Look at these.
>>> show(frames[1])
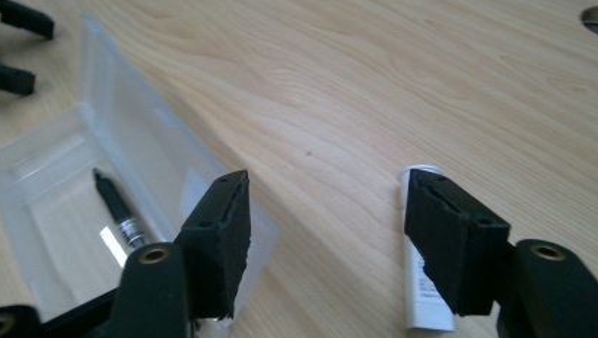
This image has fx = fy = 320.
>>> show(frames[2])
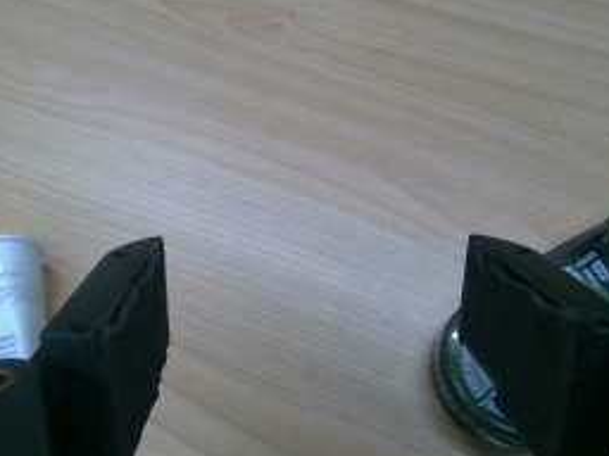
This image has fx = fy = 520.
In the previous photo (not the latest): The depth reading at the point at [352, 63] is 10.7 inches.
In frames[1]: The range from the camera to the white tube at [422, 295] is 6.1 inches.
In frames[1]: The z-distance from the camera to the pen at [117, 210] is 8.0 inches.
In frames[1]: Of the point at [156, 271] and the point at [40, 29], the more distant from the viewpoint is the point at [40, 29].
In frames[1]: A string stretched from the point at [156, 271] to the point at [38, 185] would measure 9.2 inches.
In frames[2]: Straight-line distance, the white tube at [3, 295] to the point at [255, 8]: 7.0 inches.
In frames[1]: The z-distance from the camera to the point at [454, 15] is 11.7 inches.
